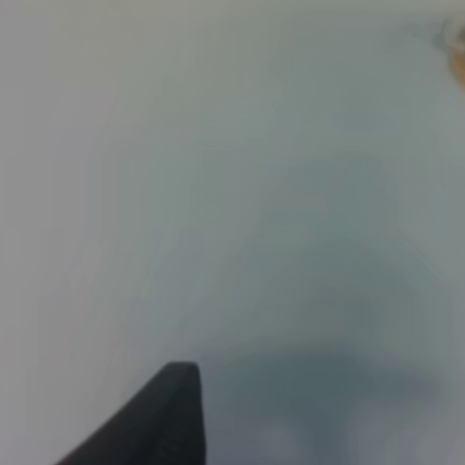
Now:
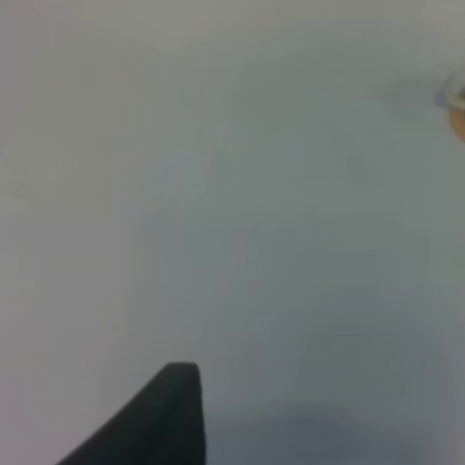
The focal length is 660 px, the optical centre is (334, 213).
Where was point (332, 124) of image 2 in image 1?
[324, 70]
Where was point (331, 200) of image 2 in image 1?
[323, 151]
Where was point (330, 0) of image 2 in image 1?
out of view
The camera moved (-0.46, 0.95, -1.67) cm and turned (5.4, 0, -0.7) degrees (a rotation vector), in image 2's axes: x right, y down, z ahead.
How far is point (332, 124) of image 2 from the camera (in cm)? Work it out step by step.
In image 1: (324, 70)
Lens distortion: small
With the camera's turn undone = (324, 70) rotated by (-5.4, 0, 0.7) degrees = (326, 134)
Disparity in y = 134 − 124 = 10 px
Pixels from centre = 134 − 213 = -79 px
Depth = (focal length × move down − pixels from centre × move ahead) ÷ disparity = (660 × 0.95 − (-79) × (-1.67)) ÷ 10 = (627 − 131.93) ÷ 10 = 495.07 ÷ 10 = 49.5 cm
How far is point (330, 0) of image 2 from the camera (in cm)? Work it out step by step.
In image 1: out of view, so can't triangulate
Depth ≈ 59.3 cm
